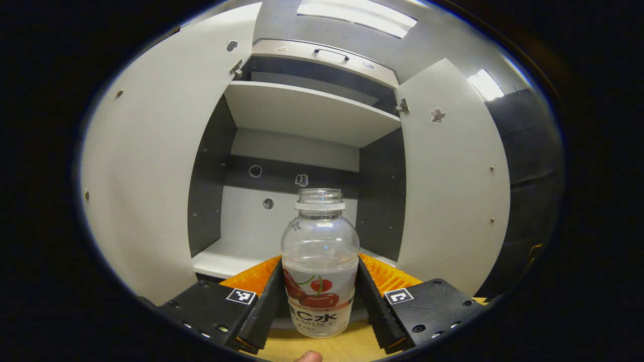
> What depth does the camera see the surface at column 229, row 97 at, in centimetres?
Roughly 29.0 cm from the viewpoint.
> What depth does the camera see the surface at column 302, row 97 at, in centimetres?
Roughly 32.0 cm from the viewpoint.
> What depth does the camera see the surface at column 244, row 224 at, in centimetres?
Roughly 46.5 cm from the viewpoint.
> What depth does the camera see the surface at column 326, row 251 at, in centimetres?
Roughly 9.5 cm from the viewpoint.
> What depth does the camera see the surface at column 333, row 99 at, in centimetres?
Roughly 32.7 cm from the viewpoint.
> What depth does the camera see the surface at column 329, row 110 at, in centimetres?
Roughly 37.5 cm from the viewpoint.
